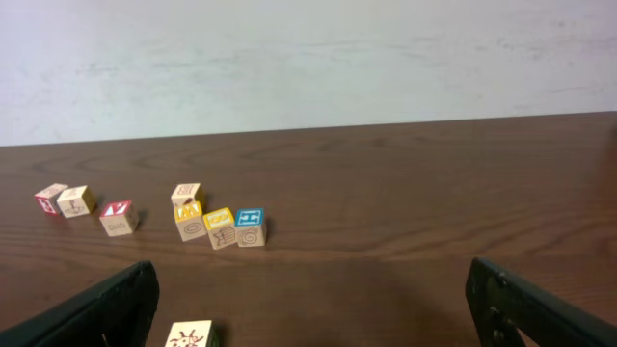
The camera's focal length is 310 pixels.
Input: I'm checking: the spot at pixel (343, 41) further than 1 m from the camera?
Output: no
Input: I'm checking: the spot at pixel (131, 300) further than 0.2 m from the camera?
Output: no
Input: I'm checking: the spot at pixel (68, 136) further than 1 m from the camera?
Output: no
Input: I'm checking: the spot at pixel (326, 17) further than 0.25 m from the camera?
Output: yes
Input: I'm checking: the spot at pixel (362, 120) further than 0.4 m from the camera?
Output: yes
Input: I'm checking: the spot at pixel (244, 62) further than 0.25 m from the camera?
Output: yes
